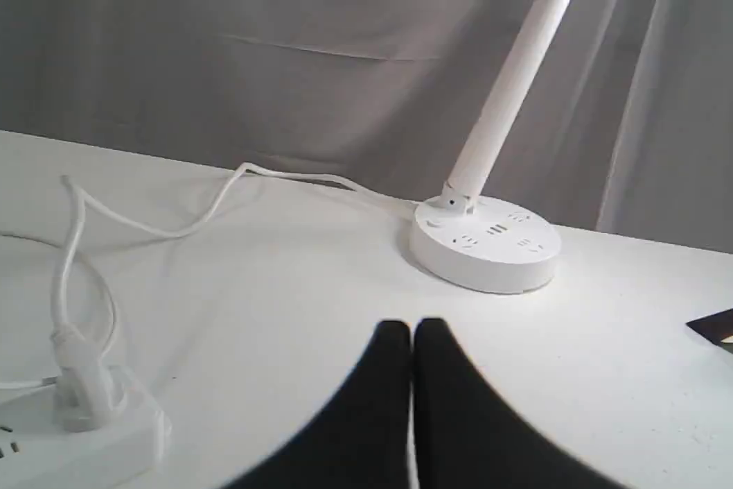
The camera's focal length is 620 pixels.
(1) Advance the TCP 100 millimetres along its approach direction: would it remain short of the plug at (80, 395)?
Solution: Yes.
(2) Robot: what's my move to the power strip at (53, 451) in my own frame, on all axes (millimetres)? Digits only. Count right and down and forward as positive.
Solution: (-169, 141, 142)
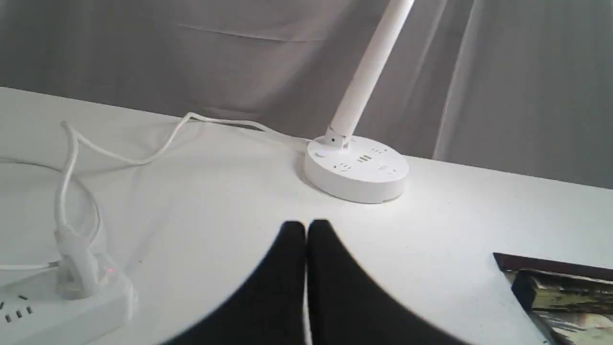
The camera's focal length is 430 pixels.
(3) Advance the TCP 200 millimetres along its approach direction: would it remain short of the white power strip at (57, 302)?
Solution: No.
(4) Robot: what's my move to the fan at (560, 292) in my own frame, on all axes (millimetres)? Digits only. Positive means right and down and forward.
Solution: (254, 209, 244)
